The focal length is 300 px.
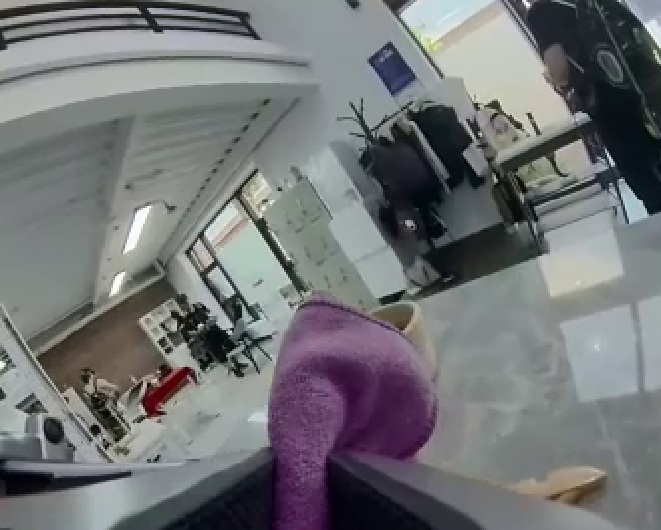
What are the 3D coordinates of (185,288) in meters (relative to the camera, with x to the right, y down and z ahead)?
(-2.538, 0.378, 4.892)

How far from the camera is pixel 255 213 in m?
4.660

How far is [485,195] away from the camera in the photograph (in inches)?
106.37

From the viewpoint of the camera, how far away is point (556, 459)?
0.185 m

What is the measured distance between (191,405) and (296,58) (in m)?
4.428

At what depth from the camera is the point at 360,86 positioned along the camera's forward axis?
2930 mm

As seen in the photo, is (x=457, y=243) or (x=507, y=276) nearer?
(x=507, y=276)

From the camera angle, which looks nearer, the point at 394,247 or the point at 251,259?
the point at 394,247

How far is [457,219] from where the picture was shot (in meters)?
2.907

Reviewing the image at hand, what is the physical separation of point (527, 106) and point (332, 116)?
1.946m

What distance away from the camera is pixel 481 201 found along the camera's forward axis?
2.743 meters

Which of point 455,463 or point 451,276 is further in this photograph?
point 451,276

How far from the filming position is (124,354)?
4160 millimetres

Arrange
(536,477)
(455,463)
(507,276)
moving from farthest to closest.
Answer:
1. (507,276)
2. (455,463)
3. (536,477)

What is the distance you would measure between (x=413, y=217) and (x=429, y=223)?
0.543 feet

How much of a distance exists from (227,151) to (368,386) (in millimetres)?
4478

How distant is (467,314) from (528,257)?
2.043 meters

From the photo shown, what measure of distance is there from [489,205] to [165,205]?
361.4 cm

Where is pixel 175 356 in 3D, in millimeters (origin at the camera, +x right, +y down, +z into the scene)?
(-2636, 1519, 4542)

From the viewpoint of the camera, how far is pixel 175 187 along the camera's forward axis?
12.564 feet

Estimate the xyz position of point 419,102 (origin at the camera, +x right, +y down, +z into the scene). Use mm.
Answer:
(820, -1490, 2596)

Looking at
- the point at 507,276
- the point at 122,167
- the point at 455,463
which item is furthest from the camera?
the point at 122,167

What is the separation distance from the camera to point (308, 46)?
9.791ft
